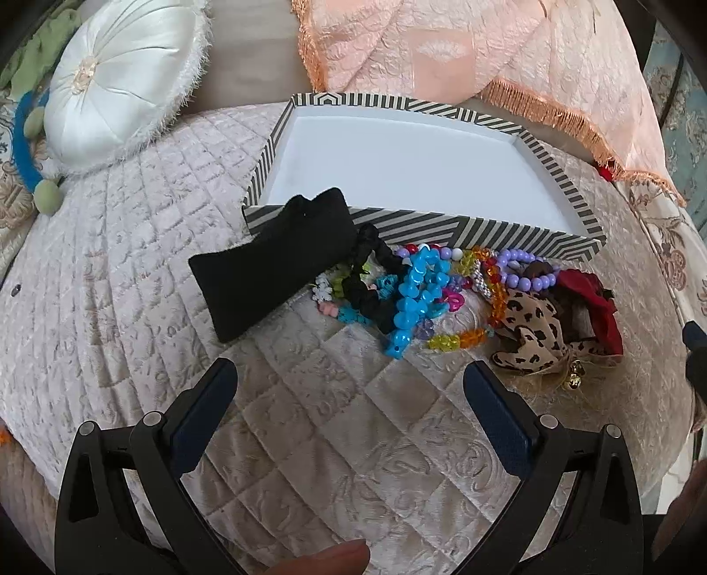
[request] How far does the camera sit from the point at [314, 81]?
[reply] ~343 millimeters
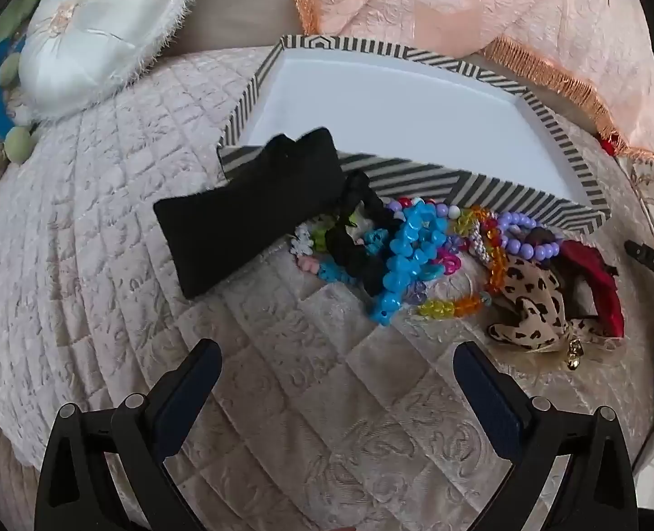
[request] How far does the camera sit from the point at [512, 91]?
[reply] ~260 millimeters
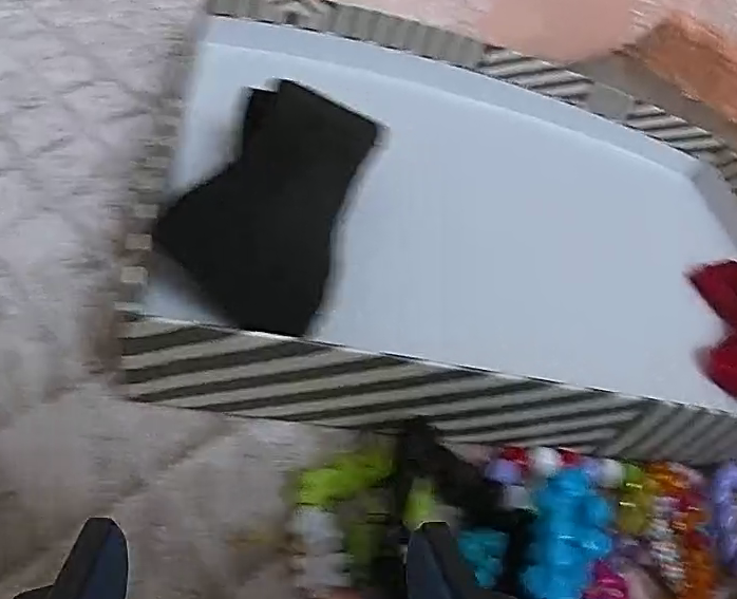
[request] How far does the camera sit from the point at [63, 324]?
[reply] ~178 millimeters
